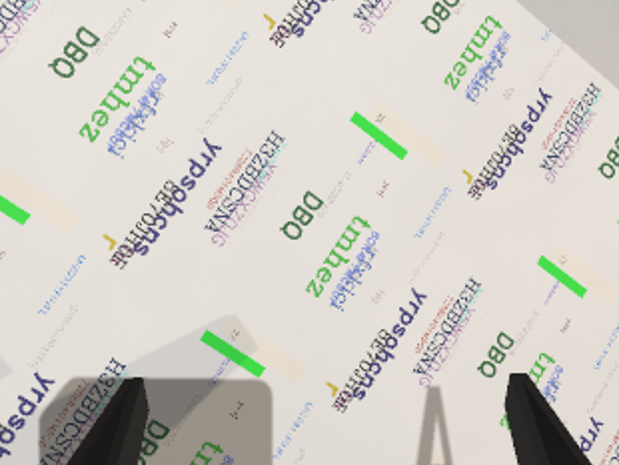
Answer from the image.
Depth reading at pixel (238, 314) (mm)?
From the viewpoint of this photo, pixel (238, 314) is 197 mm away.

Depth reading at pixel (596, 376) (mm)?
From the viewpoint of this photo, pixel (596, 376) is 226 mm away.

Depth reading at pixel (510, 40) (mm)?
From the viewpoint of this photo, pixel (510, 40) is 215 mm away.

Depth reading at pixel (610, 230) (mm)?
From the viewpoint of this photo, pixel (610, 230) is 225 mm away.

